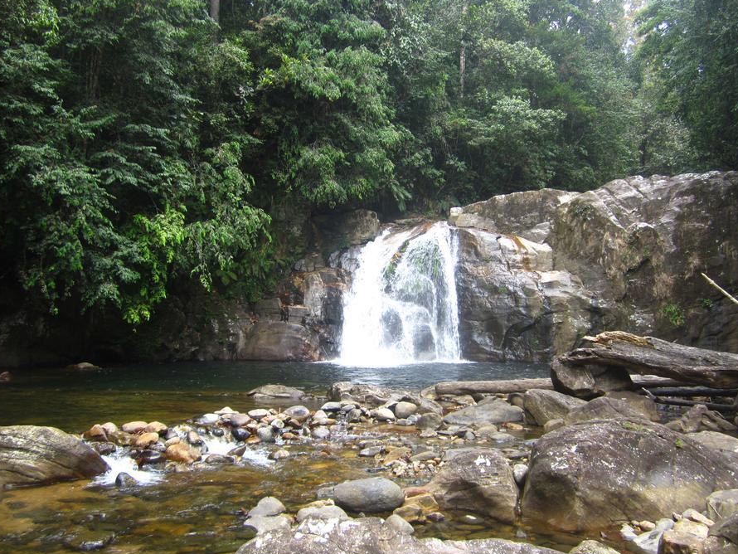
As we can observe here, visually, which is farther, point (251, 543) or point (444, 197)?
point (444, 197)

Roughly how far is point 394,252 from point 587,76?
15.0m

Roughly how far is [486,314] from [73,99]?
38.2 feet

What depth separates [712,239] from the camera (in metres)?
15.4

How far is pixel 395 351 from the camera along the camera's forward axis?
1604 cm

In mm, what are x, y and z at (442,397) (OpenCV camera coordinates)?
(1190, 1958, 8996)

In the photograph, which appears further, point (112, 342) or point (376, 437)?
point (112, 342)

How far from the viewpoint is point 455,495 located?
4261 millimetres

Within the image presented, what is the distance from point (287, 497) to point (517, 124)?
19.2 meters

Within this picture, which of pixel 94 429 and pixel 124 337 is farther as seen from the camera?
pixel 124 337

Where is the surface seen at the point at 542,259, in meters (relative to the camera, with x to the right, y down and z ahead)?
(5.22, -0.53, 16.77)

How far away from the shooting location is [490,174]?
2356 centimetres

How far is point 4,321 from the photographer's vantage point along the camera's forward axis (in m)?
12.8

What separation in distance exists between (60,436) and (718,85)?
644 inches

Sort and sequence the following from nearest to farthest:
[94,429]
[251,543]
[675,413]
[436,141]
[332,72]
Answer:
[251,543] < [94,429] < [675,413] < [332,72] < [436,141]

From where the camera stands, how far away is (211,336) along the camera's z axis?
15.8 metres

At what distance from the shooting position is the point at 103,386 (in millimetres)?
10076

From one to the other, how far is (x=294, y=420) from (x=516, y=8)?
2290 centimetres

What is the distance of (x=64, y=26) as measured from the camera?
11.3 m

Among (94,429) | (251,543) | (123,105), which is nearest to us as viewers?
(251,543)

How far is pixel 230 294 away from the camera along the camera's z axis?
16.1 meters

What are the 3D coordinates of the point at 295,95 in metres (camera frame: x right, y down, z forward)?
(-2.03, -5.00, 15.42)

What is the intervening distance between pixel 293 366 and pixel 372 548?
1160cm
